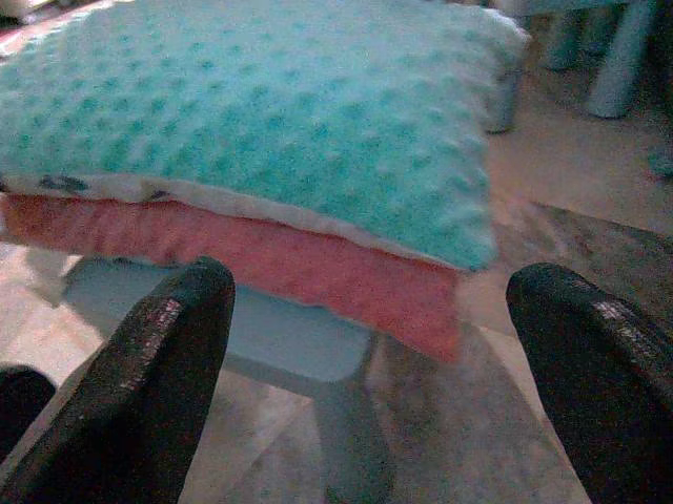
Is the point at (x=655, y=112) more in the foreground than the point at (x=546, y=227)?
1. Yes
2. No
2. No
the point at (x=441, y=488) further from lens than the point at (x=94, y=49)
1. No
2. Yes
2. Yes
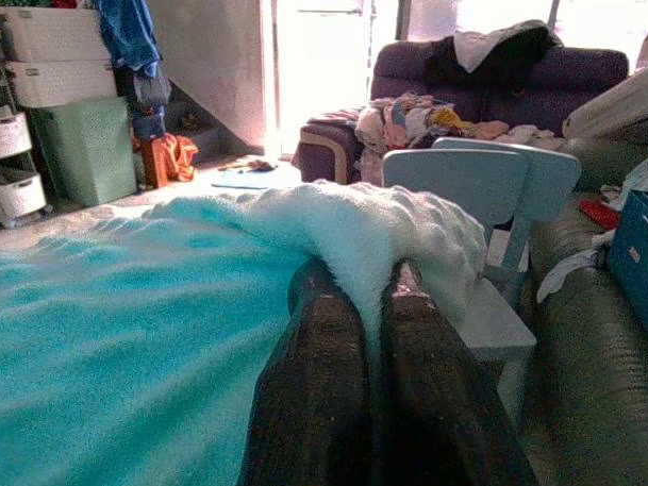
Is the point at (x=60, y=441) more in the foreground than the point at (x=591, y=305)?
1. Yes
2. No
1. Yes
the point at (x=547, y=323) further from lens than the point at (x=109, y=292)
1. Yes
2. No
1. Yes
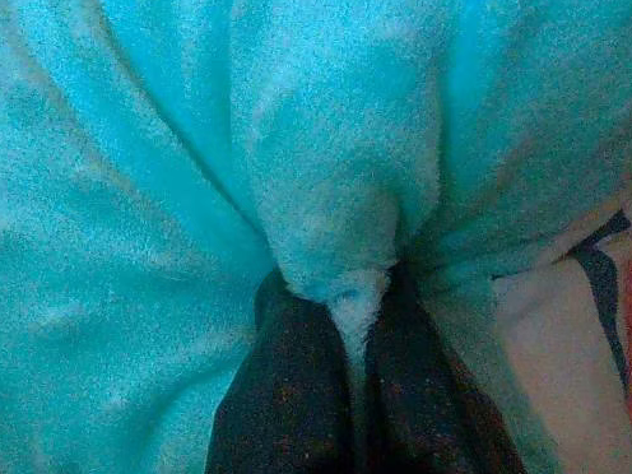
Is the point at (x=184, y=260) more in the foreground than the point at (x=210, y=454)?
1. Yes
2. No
2. No
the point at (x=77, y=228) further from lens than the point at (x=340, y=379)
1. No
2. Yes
2. Yes
